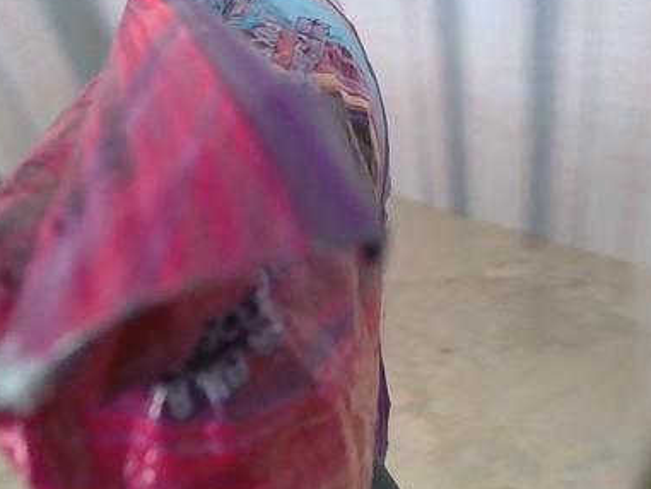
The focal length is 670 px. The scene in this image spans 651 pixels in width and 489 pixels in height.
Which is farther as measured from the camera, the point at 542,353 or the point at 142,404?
the point at 542,353

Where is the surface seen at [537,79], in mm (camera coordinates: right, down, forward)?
(180, -141, 588)

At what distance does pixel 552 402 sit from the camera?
56.1cm

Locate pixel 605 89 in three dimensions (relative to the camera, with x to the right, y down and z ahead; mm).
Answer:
(224, -125, 558)

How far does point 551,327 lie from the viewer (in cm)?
61.5

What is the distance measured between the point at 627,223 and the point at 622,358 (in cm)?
12.4

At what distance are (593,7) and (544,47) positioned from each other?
53 millimetres

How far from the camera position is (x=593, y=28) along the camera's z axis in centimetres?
53.1

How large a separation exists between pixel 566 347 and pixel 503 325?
0.06m

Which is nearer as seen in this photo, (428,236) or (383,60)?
(383,60)

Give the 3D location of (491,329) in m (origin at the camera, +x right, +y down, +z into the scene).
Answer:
(0.147, 0.075, 0.625)

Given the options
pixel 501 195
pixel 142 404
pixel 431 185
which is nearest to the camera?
pixel 142 404

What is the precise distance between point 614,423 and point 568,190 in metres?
0.21

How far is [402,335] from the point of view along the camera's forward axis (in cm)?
63.6

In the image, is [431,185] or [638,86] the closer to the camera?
[638,86]

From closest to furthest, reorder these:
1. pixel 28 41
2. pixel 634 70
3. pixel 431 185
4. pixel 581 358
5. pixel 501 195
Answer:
1. pixel 634 70
2. pixel 581 358
3. pixel 501 195
4. pixel 431 185
5. pixel 28 41

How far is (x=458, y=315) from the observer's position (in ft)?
2.11

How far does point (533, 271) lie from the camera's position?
667 millimetres

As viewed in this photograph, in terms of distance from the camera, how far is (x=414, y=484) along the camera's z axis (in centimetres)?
52.8

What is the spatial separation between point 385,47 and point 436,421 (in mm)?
351

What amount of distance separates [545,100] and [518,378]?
238mm

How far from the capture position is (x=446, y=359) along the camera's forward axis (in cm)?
60.8

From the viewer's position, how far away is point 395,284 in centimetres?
68.5
